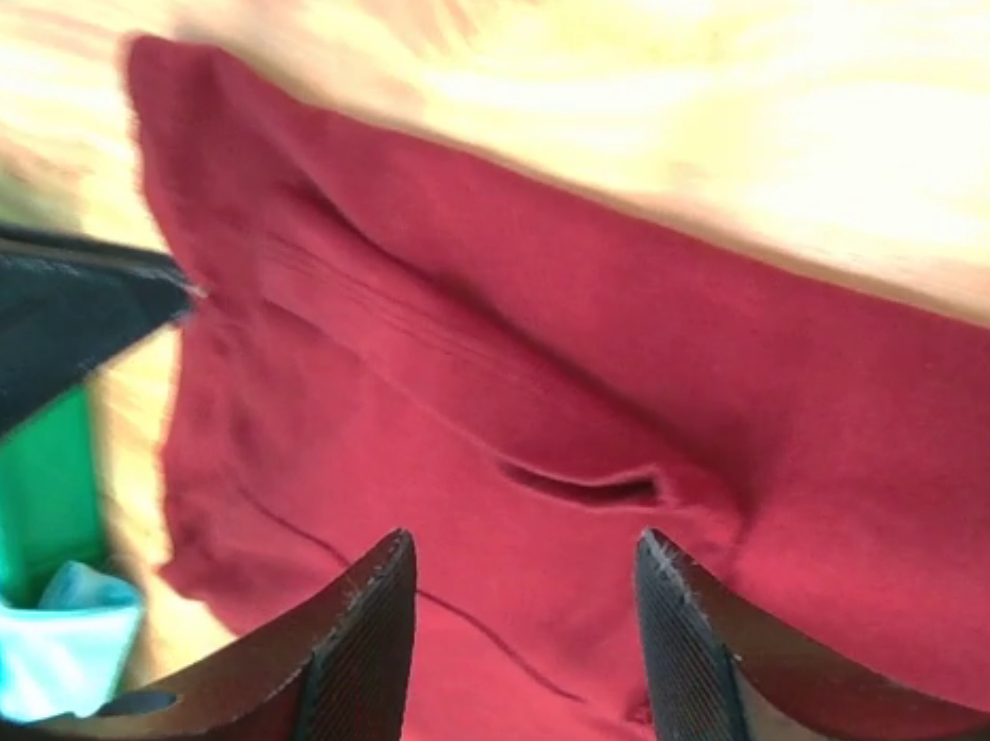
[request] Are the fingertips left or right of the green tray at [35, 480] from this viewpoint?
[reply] right
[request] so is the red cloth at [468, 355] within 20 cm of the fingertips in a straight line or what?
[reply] yes
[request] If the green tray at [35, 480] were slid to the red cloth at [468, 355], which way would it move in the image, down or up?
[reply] up
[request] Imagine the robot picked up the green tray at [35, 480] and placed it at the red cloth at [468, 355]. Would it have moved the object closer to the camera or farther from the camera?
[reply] closer
